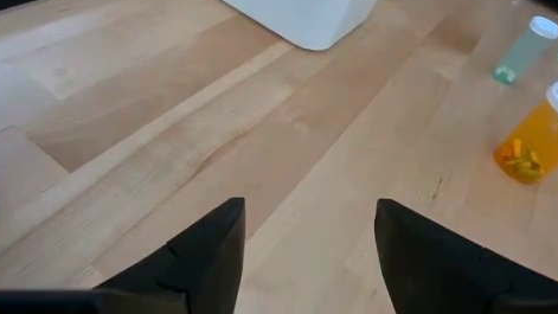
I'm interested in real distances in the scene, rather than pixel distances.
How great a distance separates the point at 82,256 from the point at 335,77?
222 millimetres

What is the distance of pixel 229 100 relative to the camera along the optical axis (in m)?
0.26

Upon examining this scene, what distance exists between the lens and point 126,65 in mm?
257

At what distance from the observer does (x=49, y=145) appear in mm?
203

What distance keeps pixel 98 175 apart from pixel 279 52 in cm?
17.6

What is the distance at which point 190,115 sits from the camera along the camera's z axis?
0.796 ft

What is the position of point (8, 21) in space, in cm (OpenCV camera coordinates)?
(-18.4, -9.2, 25.5)

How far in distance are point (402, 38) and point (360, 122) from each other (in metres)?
0.15

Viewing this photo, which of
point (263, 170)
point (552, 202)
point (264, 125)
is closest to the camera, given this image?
point (263, 170)

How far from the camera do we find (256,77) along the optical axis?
0.929 ft

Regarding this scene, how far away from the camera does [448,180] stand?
26.6 cm

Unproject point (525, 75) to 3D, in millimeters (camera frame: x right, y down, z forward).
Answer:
(259, -86, 402)

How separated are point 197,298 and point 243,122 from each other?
7.59 inches

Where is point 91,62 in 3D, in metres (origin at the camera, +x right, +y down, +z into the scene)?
(-0.124, -0.063, 0.251)

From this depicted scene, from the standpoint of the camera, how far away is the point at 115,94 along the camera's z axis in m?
0.24

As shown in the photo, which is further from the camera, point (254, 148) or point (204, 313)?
point (254, 148)

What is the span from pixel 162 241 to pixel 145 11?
7.95 inches

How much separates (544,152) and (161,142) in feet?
0.85

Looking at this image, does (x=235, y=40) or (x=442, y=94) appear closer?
(x=235, y=40)

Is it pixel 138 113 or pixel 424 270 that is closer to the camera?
pixel 424 270

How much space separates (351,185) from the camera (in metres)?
0.24

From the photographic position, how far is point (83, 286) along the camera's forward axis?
0.16 meters

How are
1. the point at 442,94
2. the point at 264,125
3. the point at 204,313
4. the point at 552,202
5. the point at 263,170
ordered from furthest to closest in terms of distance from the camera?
1. the point at 442,94
2. the point at 552,202
3. the point at 264,125
4. the point at 263,170
5. the point at 204,313
